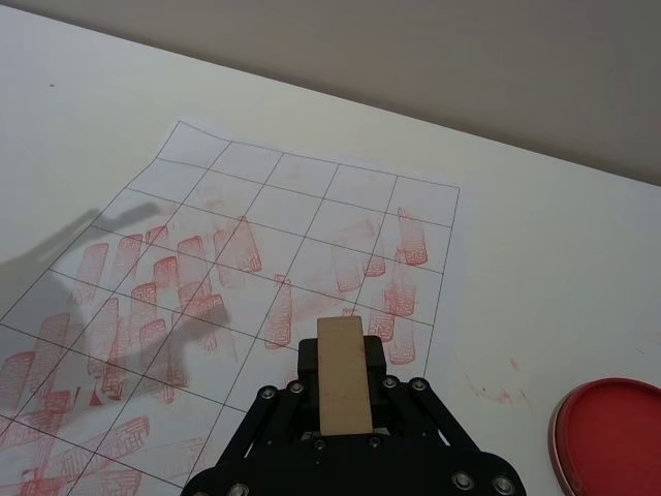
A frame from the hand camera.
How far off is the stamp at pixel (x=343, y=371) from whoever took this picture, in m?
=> Approximately 0.147 metres
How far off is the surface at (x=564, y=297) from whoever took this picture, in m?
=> Approximately 0.211 metres
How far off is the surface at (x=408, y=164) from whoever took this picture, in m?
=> Approximately 0.261 metres
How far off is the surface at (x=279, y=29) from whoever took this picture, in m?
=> Approximately 0.313 metres
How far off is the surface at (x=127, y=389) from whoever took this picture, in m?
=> Approximately 0.184 metres
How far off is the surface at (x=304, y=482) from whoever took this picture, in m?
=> Approximately 0.101 metres
